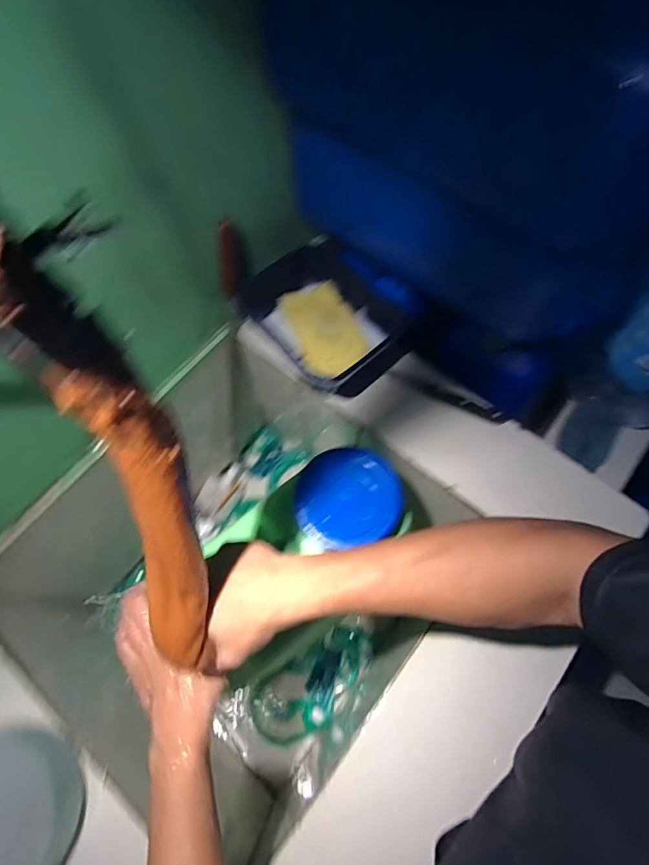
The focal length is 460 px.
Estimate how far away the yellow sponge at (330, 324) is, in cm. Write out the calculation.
Endpoints: (301, 289), (344, 373)
True span ≈ 13.4 cm
Apparent span = √((344 - 301)² + (373 - 289)²) = 94 px
Distance = focal length · true span / apparent span = 460 · 13.4 / 94 = 65.6 cm
